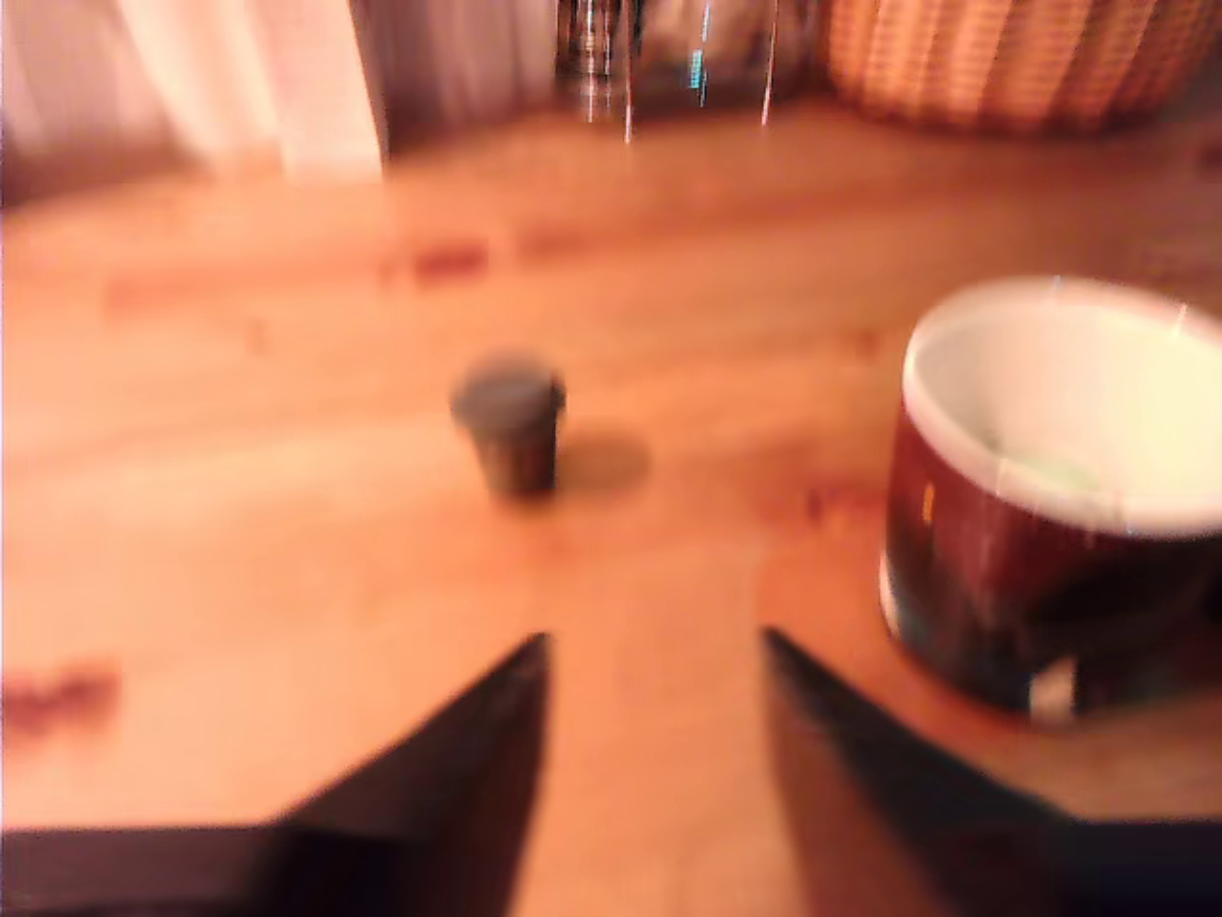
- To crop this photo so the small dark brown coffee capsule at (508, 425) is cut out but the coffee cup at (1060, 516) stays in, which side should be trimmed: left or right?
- Left
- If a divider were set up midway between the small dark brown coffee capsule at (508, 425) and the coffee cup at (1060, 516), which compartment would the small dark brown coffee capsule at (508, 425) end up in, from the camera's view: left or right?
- Left
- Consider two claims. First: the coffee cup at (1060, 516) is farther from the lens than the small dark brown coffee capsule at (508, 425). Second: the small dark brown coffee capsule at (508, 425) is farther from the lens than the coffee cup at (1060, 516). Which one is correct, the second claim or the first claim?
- The second claim
